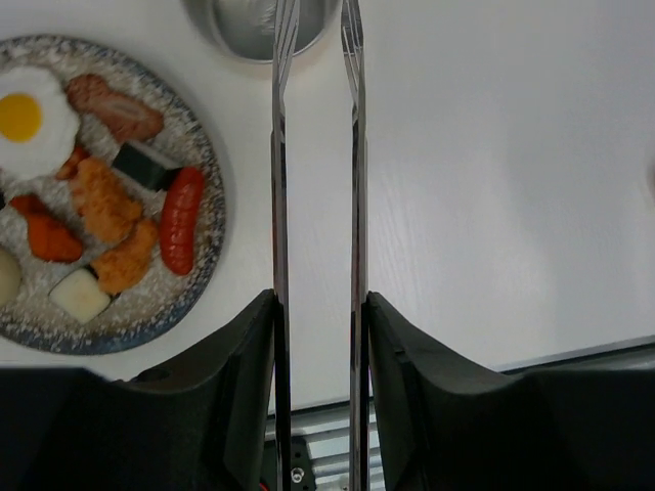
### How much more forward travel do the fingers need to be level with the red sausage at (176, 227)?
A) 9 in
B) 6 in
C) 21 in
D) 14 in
B)

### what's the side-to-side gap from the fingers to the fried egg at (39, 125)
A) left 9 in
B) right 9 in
A)

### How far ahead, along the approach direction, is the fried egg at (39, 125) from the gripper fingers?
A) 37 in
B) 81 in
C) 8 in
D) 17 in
C)

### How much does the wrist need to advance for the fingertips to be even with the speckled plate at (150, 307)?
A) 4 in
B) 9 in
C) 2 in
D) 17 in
A)

